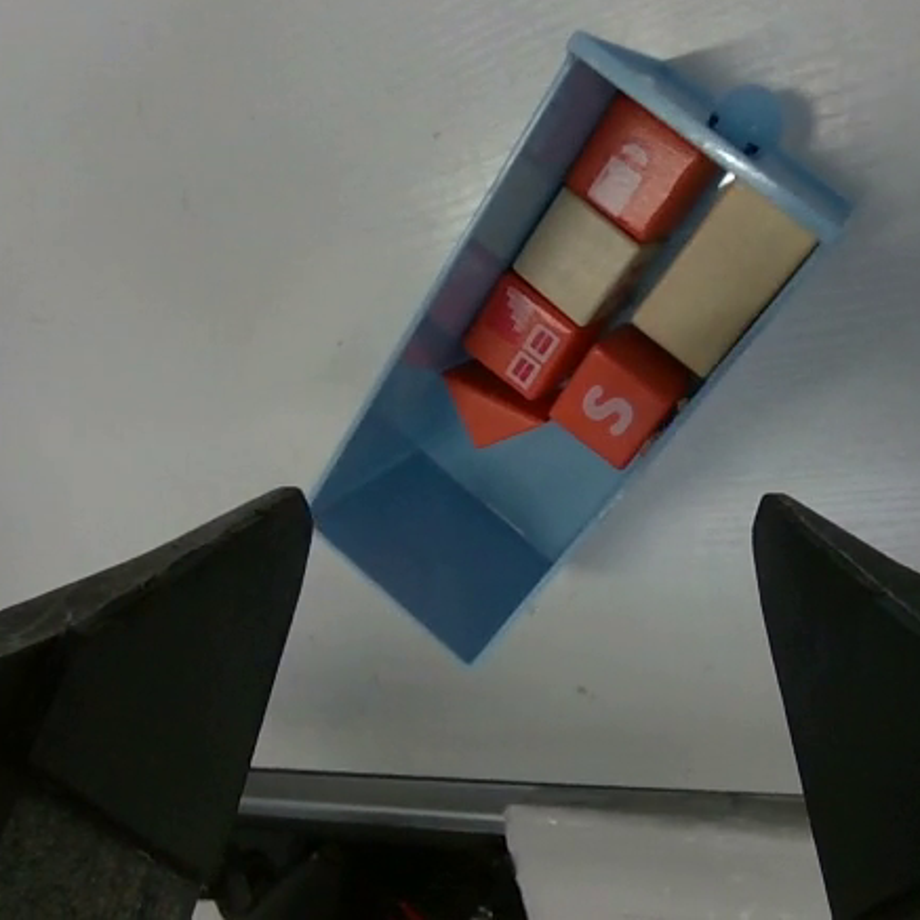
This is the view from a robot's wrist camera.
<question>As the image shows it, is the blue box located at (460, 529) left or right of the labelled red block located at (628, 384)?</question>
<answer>left</answer>
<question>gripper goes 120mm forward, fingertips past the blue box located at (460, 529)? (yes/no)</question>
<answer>yes</answer>
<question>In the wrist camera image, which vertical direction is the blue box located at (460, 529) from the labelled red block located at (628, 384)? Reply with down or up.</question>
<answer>down</answer>
